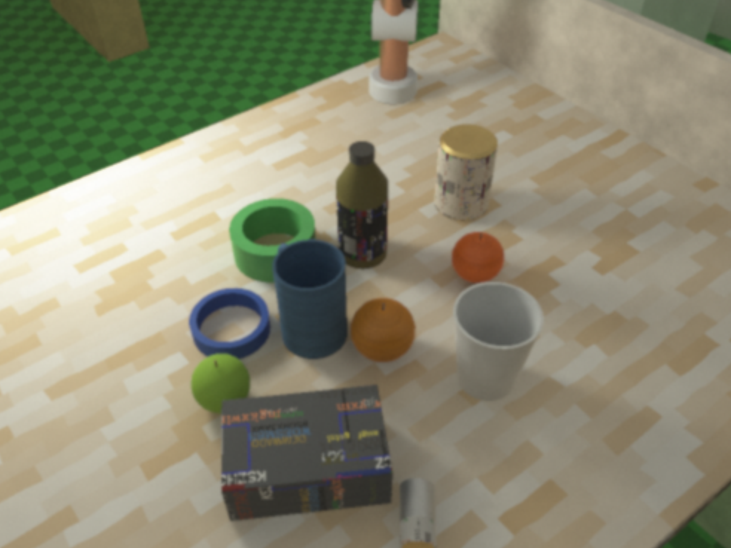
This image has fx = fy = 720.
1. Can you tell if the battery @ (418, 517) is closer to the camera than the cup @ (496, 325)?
yes
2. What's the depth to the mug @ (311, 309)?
75.8cm
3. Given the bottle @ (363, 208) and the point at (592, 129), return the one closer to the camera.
the bottle @ (363, 208)
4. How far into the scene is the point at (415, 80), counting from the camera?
117.8cm
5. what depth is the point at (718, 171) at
102.9cm
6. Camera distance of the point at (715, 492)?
70.6cm
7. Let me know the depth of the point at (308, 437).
67.8cm
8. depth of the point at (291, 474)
65.0cm
